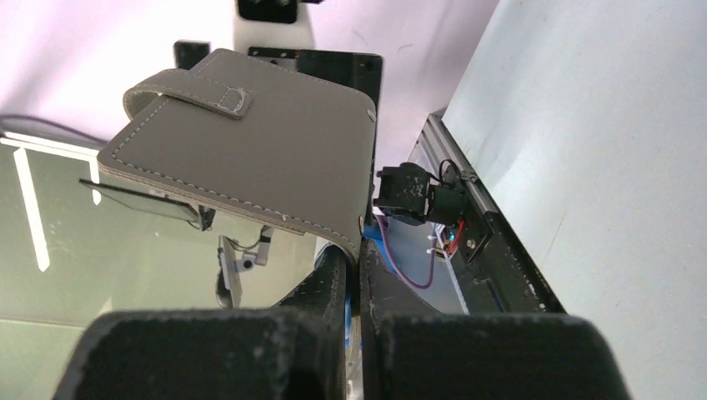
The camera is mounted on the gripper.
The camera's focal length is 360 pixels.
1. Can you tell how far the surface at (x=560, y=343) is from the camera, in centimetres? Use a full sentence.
The surface at (x=560, y=343) has a depth from the camera of 3 centimetres.
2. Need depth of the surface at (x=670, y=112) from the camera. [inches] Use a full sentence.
The z-distance from the camera to the surface at (x=670, y=112) is 12 inches.
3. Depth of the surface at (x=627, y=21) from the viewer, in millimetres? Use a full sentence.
Relative to the camera, the surface at (x=627, y=21) sits at a depth of 378 millimetres.
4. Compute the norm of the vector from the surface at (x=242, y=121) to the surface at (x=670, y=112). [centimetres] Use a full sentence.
The surface at (x=242, y=121) and the surface at (x=670, y=112) are 37 centimetres apart.
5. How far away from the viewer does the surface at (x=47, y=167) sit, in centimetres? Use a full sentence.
The estimated depth of the surface at (x=47, y=167) from the camera is 89 centimetres.
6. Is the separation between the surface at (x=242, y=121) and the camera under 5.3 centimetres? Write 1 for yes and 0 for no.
0
